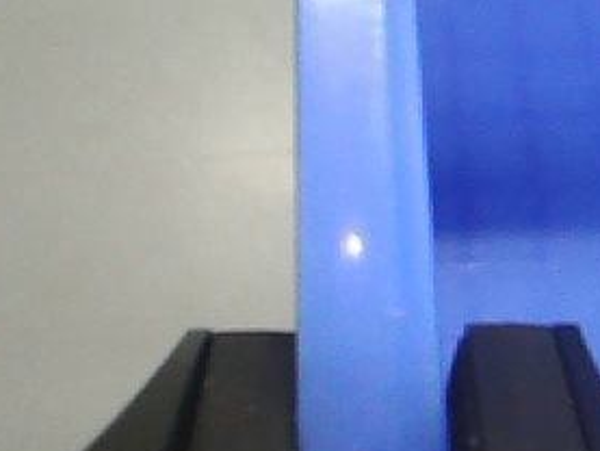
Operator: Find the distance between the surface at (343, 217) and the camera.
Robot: 114 mm
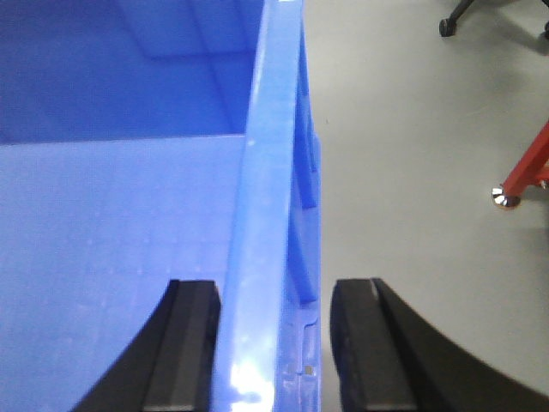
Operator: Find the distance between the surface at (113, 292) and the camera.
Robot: 282 mm
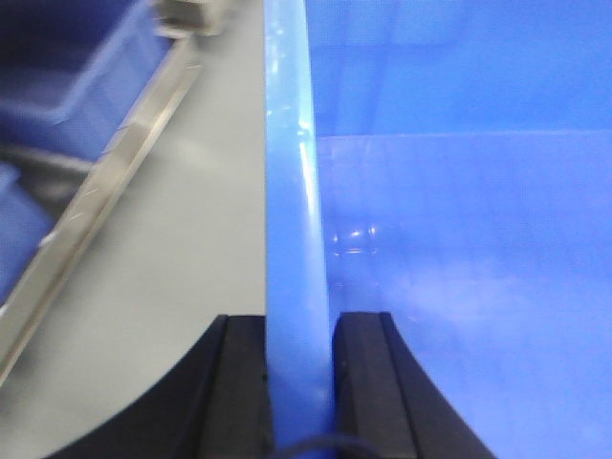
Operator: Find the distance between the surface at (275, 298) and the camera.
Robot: 104 mm
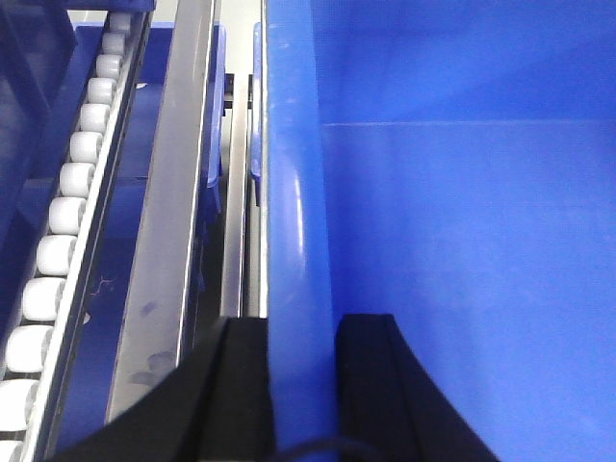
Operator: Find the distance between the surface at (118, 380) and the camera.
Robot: 278 mm
